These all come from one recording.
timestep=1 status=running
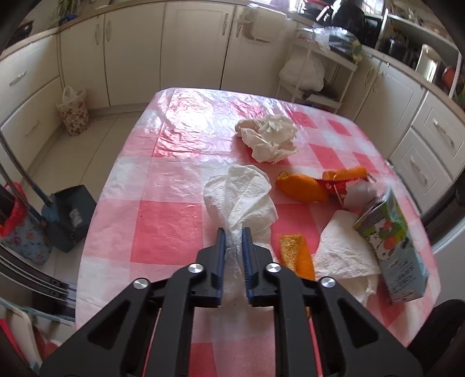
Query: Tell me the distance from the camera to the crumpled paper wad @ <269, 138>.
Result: approx. 18.6 cm
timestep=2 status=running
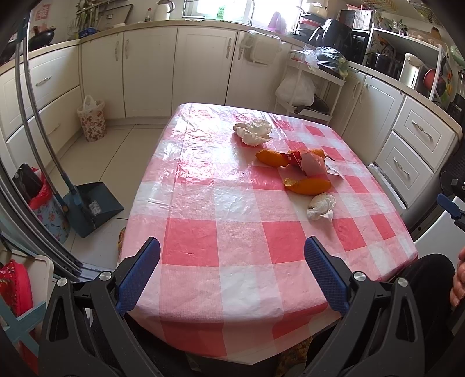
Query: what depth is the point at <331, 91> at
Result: approx. 99.3 cm
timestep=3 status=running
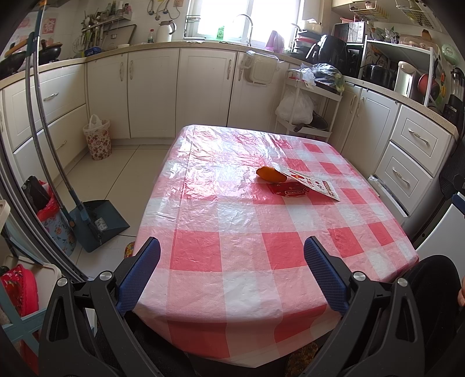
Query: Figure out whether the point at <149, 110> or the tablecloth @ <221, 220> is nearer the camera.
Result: the tablecloth @ <221, 220>
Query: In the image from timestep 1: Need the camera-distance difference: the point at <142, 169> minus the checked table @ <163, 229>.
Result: approx. 3.4 cm
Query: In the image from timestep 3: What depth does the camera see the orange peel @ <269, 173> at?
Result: approx. 31.6 cm
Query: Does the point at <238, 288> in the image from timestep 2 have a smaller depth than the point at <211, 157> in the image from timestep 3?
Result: yes
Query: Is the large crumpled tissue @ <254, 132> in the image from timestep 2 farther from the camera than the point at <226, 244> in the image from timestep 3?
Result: yes
